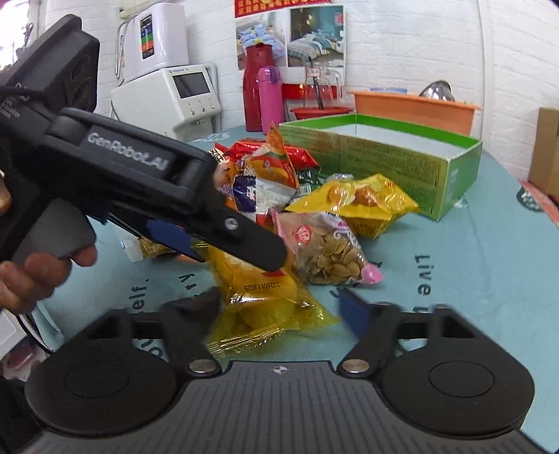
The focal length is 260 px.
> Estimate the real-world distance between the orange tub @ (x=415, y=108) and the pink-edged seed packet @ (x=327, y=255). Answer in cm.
46 cm
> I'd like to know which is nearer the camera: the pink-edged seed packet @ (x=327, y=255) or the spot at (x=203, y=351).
The spot at (x=203, y=351)
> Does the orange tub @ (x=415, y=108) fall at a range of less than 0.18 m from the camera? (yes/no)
No
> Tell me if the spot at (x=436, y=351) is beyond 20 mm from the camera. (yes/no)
Yes
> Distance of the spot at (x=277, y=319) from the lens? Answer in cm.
14 cm
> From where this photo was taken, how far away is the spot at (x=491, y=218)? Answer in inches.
9 in
